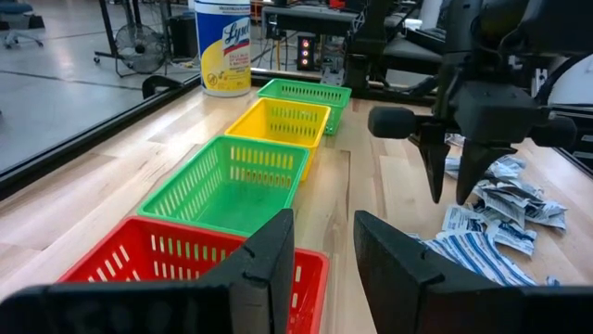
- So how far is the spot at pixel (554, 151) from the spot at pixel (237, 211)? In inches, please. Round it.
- 23 inches
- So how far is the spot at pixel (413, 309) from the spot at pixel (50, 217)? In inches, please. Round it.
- 15 inches
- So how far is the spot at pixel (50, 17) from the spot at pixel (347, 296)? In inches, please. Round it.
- 211 inches
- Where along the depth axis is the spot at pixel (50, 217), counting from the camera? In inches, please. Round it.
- 12 inches
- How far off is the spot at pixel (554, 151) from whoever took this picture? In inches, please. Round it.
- 21 inches
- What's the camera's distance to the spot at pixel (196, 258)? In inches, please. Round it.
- 9 inches
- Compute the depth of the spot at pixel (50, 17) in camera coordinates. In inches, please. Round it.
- 154 inches
